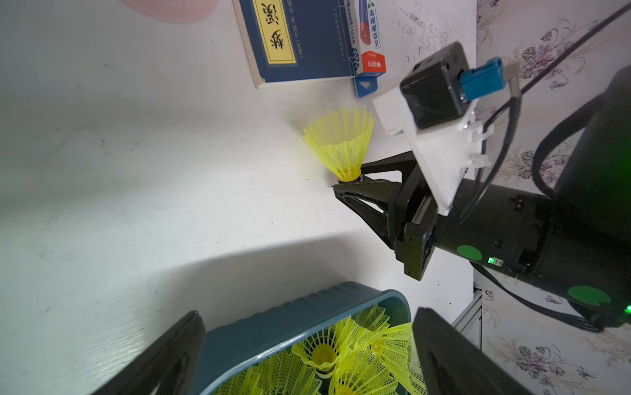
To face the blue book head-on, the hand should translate 1.6 cm to the left and 12.0 cm up.
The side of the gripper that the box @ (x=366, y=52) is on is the right.
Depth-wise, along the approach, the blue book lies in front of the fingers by 17.9 cm.
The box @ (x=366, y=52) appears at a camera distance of 25.1 cm.
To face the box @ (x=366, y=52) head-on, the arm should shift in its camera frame up.
